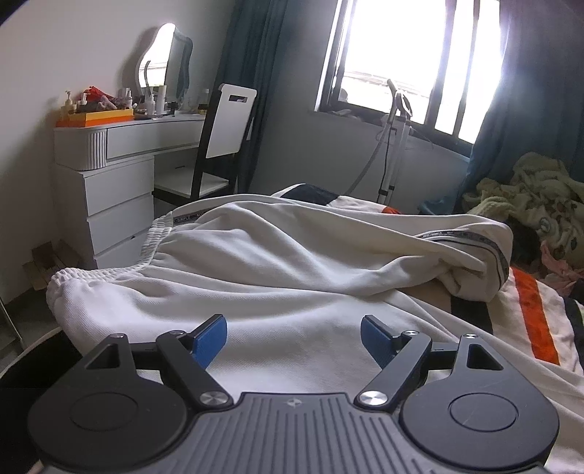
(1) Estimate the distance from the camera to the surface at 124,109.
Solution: The surface at 124,109 sits about 31.5 inches away.
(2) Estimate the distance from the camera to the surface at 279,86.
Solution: The surface at 279,86 sits about 65.8 inches away.
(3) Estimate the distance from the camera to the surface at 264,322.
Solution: The surface at 264,322 sits about 9.8 inches away.
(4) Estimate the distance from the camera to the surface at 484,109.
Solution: The surface at 484,109 sits about 51.3 inches away.
